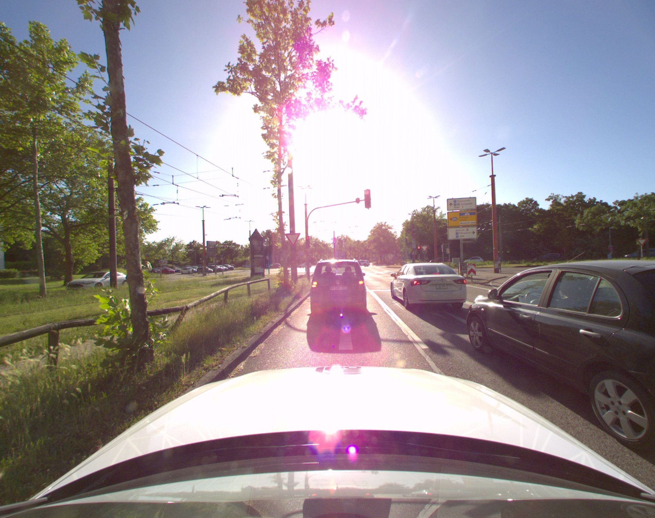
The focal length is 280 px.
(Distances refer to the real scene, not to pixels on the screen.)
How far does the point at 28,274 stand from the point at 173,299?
4512 cm

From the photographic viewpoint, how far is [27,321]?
7561mm

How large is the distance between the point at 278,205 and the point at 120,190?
891 cm

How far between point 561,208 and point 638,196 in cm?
3318

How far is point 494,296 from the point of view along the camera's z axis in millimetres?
4204

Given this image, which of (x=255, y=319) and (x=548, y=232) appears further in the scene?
(x=548, y=232)

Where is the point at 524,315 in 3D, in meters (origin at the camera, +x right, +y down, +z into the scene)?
(2.46, 0.70, 3.43)

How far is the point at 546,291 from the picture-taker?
127 inches

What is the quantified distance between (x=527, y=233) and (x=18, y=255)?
339 feet

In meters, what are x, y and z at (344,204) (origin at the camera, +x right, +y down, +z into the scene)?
(1.09, -3.42, 17.65)

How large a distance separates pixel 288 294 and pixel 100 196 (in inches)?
876

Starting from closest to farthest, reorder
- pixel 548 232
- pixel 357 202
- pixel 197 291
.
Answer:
pixel 197 291
pixel 357 202
pixel 548 232

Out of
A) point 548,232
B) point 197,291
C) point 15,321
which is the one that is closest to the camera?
point 15,321

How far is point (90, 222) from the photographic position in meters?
28.2

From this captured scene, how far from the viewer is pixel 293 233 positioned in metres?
14.7

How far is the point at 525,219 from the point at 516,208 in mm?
9403

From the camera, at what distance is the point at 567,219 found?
6429cm

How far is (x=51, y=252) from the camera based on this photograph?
36.1 metres

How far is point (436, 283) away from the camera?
811 centimetres

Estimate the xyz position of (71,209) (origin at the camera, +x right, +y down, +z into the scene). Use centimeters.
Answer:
(-2366, -450, 2645)

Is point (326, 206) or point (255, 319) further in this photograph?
point (326, 206)

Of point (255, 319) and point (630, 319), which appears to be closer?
point (630, 319)

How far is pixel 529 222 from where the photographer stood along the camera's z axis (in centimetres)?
6022
